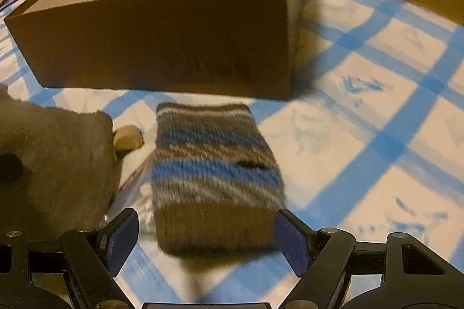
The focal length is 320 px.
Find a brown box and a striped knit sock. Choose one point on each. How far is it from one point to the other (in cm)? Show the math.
Brown box: at (191, 11), depth ≈ 26.1 cm
Striped knit sock: at (217, 186), depth ≈ 21.0 cm
Difference in the image plane ≈ 14.1 cm
Depth difference = 26.1 - 21.0 = 5.1 cm
Distance = sqrt(difference in the image plane^2 + depth difference^2) = sqrt(14.1^2 + 5.1^2) = 15.0 cm
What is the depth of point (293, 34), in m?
0.29
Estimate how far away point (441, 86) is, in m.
0.28
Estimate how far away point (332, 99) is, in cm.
29.8
